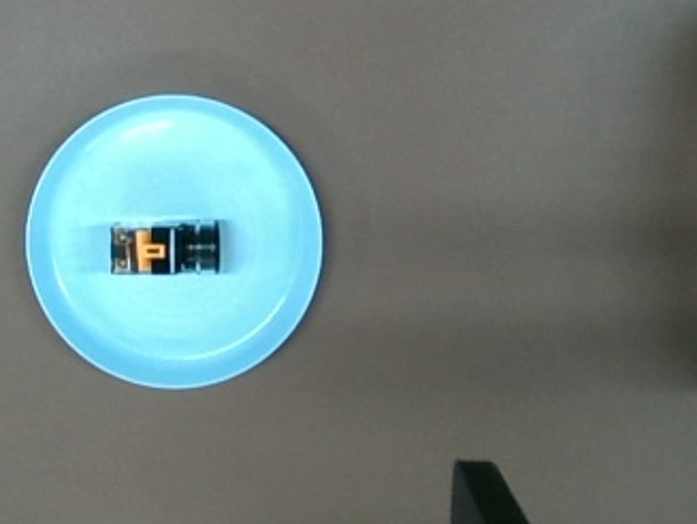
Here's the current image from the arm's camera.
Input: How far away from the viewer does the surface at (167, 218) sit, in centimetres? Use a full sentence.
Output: Measured from the camera, the surface at (167, 218) is 52.3 cm away.
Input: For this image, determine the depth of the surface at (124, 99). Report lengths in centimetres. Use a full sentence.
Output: The surface at (124, 99) appears at a camera distance of 51.0 cm.
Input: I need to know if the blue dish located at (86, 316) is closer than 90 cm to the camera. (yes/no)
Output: Yes
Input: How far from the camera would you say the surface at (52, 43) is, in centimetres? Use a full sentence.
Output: The surface at (52, 43) sits 49.9 cm from the camera.
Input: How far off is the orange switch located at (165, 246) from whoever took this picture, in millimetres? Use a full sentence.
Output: In camera coordinates, the orange switch located at (165, 246) has a depth of 491 mm.
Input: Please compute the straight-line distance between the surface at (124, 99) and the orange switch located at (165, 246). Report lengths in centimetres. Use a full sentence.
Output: The segment joining the surface at (124, 99) and the orange switch located at (165, 246) has a length of 10.1 cm.
